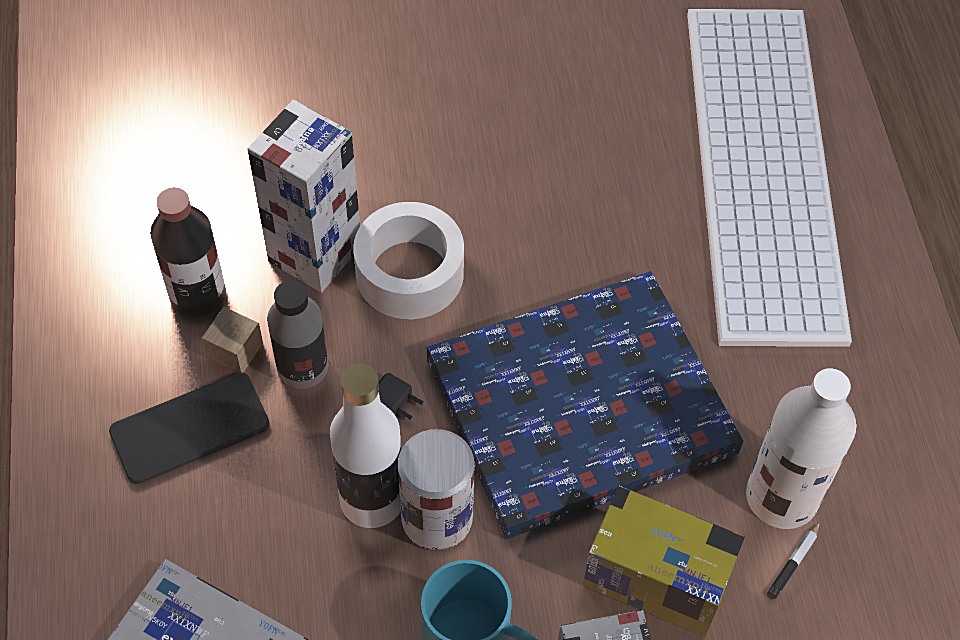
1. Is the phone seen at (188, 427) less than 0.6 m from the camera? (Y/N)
N
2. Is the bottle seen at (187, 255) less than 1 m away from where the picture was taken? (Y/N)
N
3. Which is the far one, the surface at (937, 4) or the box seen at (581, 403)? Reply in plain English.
It would be the surface at (937, 4).
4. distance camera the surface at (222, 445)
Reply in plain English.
Estimated at 1.45 m.
